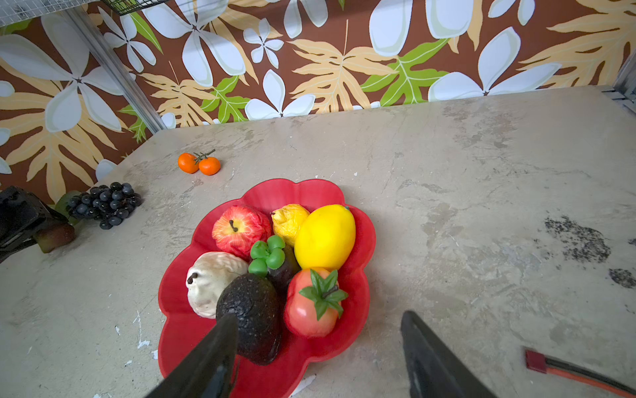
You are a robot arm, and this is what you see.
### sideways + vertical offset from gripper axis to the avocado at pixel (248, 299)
59 millimeters left, 75 millimeters down.

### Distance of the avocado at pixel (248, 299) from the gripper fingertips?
123 millimeters.

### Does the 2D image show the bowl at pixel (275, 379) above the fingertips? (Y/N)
N.

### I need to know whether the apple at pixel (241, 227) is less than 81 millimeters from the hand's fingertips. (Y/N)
N.

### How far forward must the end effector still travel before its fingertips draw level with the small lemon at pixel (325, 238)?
132 millimeters.

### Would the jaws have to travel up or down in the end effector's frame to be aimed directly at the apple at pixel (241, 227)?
Down.

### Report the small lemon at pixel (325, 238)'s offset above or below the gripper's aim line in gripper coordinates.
54 millimeters down.

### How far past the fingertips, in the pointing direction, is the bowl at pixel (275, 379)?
46 millimeters.

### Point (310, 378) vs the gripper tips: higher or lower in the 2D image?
Lower.

